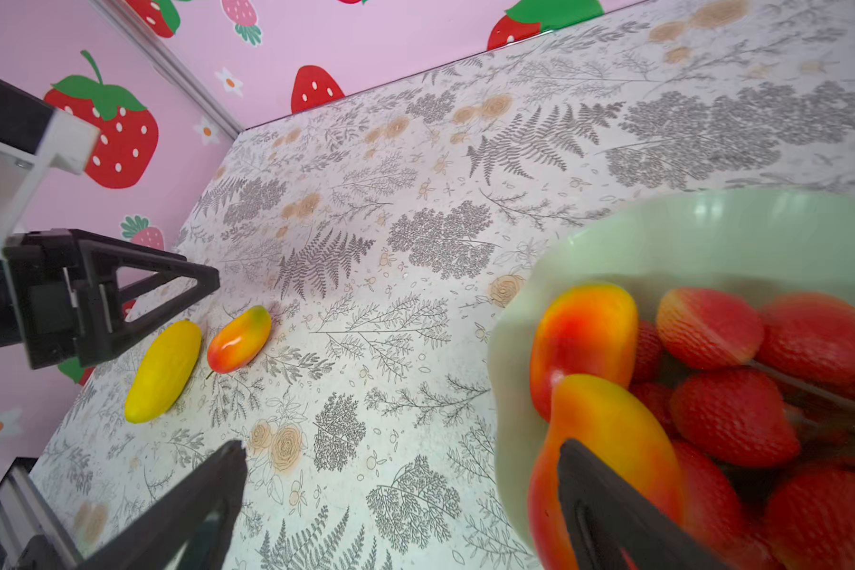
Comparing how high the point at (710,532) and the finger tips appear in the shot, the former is lower.
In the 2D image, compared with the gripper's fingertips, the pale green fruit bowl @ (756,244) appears higher.
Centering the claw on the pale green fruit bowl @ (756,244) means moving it 7.8 inches to the right and 0.9 inches up.
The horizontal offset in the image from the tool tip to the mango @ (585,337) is 3.8 inches to the right.
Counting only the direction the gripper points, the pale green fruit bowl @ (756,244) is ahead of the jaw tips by 4.0 inches.
